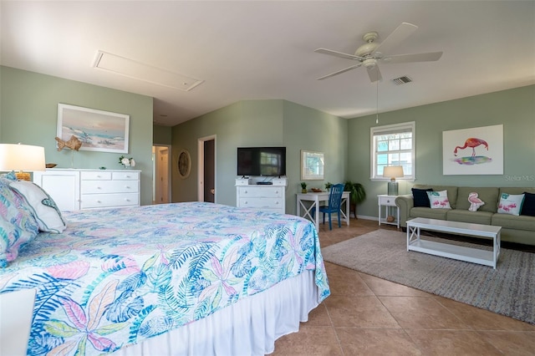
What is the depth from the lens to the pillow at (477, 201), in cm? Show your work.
Opposite edges: (475, 192), (475, 211)
Real size across the view ≈ 34.2 cm
Size in pixels = 211 − 192 = 19 px
Focal length ≈ 230 px
Distance from the camera = focal length × real size ÷ size in pixels = 230 × 34.2 ÷ 19 = 414.0 cm
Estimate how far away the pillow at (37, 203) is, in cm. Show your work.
Opposite edges: (23, 180), (59, 233)
Real size across the view ≈ 35.7 cm
Size in pixels = √((59 − 23)² + (233 − 180)²) = 64 px
Distance from the camera = focal length × real size ÷ size in pixels = 230 × 35.7 ÷ 64 = 128.3 cm
